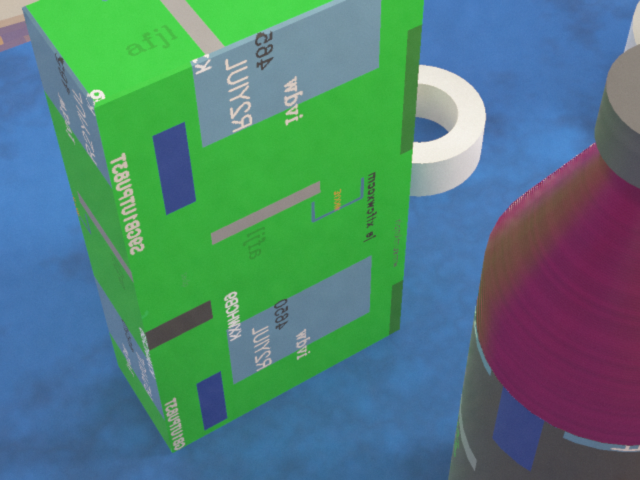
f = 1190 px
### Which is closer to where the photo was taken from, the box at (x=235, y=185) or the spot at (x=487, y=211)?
The box at (x=235, y=185).

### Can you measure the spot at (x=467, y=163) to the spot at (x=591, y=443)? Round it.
Roughly 20 cm.

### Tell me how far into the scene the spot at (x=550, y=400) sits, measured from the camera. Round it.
Roughly 26 cm.

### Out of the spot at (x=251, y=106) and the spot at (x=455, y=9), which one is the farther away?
The spot at (x=455, y=9).

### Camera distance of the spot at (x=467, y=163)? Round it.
Roughly 46 cm.

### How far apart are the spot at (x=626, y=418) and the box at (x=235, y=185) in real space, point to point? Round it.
Roughly 12 cm.

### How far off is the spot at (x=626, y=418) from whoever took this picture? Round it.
Roughly 25 cm.

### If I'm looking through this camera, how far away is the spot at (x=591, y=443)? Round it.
Roughly 27 cm.

